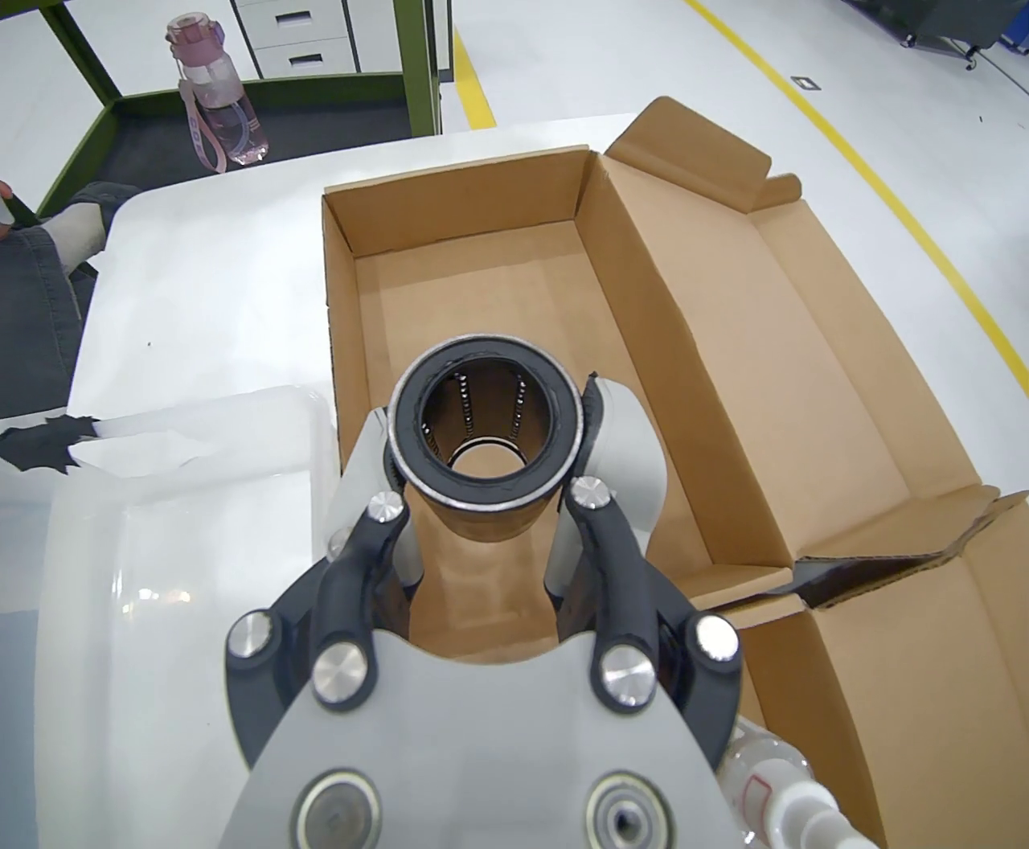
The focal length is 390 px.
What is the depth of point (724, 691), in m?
0.06
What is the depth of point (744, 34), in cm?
169.5
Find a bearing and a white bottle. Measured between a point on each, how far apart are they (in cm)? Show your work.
Bearing: pixel (486, 493), depth ≈ 9.8 cm
White bottle: pixel (772, 772), depth ≈ 11.4 cm
Difference in the image plane ≈ 13.7 cm
Depth difference = 11.4 − 9.8 = 1.6 cm
Distance = √(difference in the image plane² + depth difference²) = √(13.7² + 1.6²) = 13.8 cm
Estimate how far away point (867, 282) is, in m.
1.09
